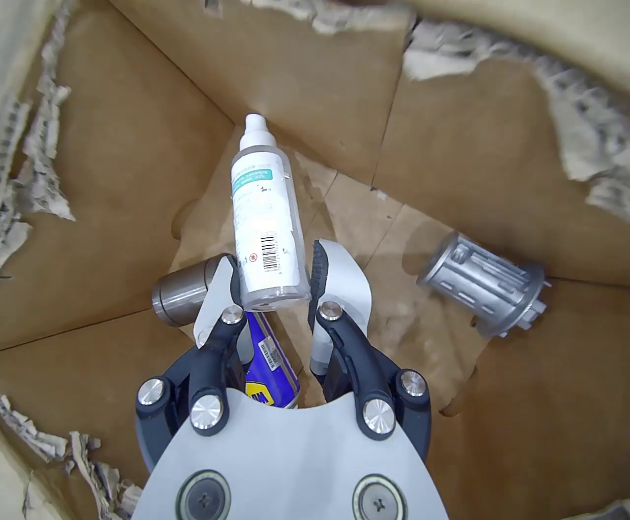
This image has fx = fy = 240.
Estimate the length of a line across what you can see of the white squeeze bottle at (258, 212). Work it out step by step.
Physical span ≈ 3.4 cm
Edges: (233, 215), (297, 208)
Apparent span = √((297 - 233)² + (215 - 208)²) = 64 px
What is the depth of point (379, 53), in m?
0.063
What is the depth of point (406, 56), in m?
0.059
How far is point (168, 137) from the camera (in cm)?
17.9
